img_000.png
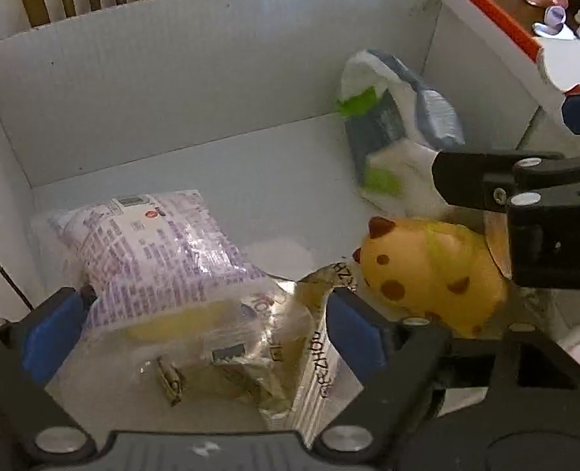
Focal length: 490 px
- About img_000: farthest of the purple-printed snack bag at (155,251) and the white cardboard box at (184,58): white cardboard box
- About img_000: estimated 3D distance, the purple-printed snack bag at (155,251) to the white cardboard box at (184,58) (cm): 12.4
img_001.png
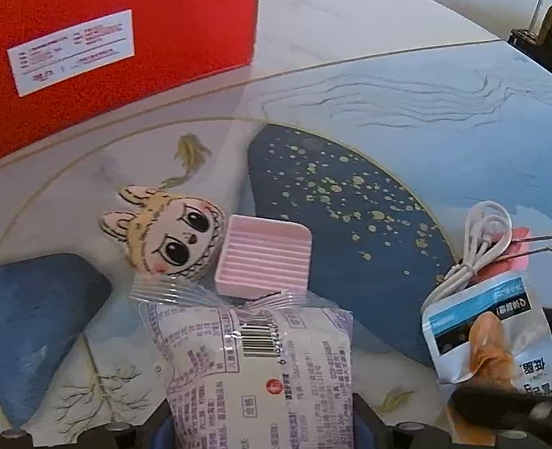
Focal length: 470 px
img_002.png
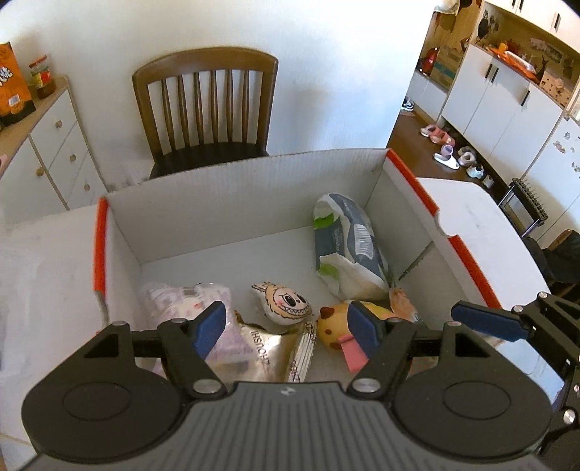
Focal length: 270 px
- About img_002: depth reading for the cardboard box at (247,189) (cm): 23.7
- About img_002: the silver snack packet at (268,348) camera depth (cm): 20.1
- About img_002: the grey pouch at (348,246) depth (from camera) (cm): 23.1
